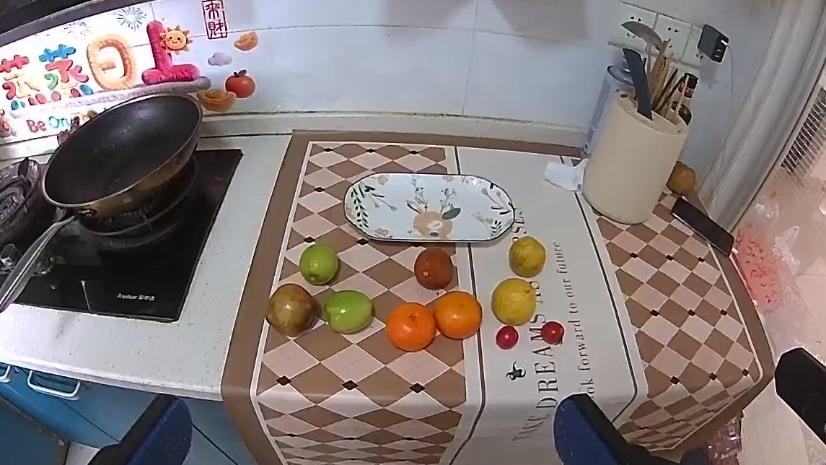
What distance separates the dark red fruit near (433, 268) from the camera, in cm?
60.1
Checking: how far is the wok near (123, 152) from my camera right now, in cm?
73.5
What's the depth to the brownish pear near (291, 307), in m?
0.556
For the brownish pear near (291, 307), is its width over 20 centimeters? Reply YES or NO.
NO
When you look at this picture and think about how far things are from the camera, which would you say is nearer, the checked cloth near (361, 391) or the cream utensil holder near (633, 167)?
checked cloth
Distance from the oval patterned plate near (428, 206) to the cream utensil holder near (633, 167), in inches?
14.4
